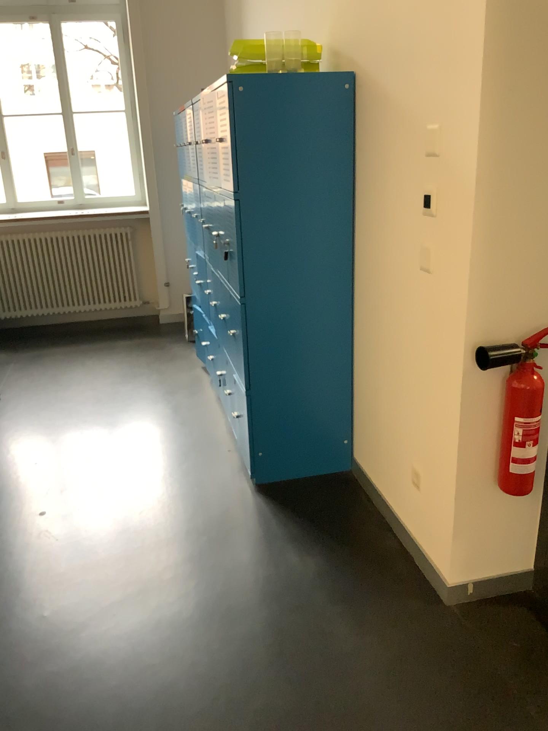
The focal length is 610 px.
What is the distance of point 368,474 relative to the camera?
108 inches

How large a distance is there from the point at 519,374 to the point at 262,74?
4.82 ft

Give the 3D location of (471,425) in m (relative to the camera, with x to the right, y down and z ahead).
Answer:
(0.61, 0.21, 1.89)

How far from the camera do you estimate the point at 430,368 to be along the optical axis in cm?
198

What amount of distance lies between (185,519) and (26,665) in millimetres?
850

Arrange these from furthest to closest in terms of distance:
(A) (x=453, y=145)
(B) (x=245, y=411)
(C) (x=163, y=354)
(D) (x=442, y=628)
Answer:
(C) (x=163, y=354), (B) (x=245, y=411), (D) (x=442, y=628), (A) (x=453, y=145)

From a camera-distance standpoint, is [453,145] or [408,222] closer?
[453,145]

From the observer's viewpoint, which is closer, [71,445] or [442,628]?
[442,628]

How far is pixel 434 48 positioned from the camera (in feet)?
5.72

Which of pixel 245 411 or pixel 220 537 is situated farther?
pixel 245 411

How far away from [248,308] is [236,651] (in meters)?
1.29

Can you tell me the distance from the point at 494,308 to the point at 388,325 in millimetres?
616

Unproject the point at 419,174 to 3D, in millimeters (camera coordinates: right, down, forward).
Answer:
(463, -578, 1937)

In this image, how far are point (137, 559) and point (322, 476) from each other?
95 cm

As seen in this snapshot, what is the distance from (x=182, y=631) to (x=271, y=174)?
1691 mm

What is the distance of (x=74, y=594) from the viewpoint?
2184mm

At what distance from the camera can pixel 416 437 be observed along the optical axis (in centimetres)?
217

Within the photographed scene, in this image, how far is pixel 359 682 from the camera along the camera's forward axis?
1783 mm

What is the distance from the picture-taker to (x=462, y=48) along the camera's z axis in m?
1.59

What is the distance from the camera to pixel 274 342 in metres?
2.64

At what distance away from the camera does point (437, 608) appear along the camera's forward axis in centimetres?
206

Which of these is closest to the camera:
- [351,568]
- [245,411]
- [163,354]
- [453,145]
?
[453,145]

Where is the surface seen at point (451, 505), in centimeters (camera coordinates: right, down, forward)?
(56, 47, 194)
